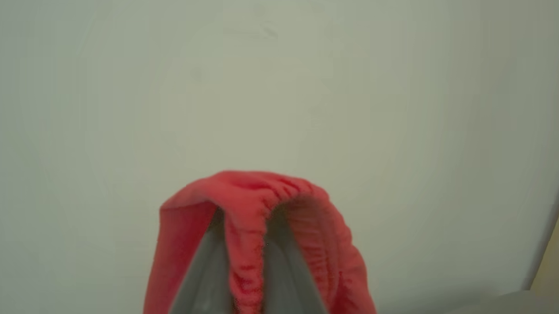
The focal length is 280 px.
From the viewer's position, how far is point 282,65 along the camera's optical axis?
421 mm

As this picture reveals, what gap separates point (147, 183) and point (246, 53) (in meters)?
0.24

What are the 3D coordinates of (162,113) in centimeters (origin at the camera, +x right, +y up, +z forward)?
(-16.7, 6.1, 39.2)

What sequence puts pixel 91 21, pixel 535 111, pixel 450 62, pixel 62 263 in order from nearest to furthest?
pixel 91 21, pixel 62 263, pixel 450 62, pixel 535 111

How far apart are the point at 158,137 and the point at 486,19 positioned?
572mm

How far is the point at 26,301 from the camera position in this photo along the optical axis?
384mm

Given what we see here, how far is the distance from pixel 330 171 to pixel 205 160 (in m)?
0.21

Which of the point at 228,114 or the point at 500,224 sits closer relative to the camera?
the point at 228,114

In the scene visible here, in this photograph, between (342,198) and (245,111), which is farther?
(342,198)

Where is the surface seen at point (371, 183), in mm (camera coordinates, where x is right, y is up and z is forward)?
(167, -49, 516)

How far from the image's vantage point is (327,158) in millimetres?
478

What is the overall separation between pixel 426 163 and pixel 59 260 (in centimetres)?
64.9

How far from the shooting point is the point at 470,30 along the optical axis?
486 millimetres

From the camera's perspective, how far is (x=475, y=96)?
1.743ft

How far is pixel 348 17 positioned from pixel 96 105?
0.38 m

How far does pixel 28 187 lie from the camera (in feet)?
1.17

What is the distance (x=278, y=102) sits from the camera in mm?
434

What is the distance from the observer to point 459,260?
2.110 feet

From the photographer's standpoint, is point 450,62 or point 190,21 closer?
point 190,21

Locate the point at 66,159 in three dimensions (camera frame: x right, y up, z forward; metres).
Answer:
(-0.297, -0.003, 0.365)

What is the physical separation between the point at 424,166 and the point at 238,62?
0.39 metres

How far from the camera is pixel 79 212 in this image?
38.6 centimetres

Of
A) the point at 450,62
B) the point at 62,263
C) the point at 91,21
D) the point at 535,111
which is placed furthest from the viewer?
the point at 535,111
